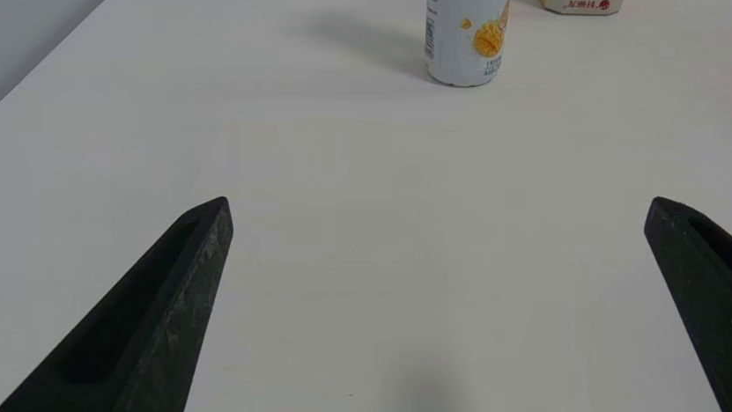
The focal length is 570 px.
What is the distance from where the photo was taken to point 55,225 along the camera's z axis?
0.28 metres

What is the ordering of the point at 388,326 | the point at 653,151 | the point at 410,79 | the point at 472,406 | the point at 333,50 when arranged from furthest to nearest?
the point at 333,50 > the point at 410,79 > the point at 653,151 > the point at 388,326 > the point at 472,406

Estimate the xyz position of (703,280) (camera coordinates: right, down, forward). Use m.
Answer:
(0.061, 0.013, 0.099)

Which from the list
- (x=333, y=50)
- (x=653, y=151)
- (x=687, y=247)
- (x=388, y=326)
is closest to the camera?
(x=687, y=247)

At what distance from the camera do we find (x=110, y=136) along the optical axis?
337mm

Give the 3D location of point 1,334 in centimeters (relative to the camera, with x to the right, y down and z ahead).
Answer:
(-14.6, 5.2, 23.1)

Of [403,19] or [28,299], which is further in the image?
[403,19]

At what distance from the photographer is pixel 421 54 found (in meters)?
0.41

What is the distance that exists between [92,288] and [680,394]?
0.24 meters

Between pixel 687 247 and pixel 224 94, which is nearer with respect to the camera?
pixel 687 247

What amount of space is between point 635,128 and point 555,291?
0.472ft

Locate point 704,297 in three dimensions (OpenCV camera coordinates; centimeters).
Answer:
(6.1, 1.7, 9.8)

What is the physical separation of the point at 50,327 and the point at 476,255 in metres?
0.18

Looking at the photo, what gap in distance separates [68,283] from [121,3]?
1.055 feet

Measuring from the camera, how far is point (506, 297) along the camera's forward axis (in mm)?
236

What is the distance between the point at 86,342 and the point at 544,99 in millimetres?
323

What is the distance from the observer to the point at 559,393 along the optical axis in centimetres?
20.1

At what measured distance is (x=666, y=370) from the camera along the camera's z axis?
206 millimetres

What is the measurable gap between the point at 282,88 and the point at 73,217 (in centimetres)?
15.1

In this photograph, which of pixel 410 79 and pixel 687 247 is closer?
pixel 687 247

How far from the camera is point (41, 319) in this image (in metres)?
0.24

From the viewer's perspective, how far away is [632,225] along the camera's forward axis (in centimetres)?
26.5

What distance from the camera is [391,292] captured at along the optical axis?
240 mm
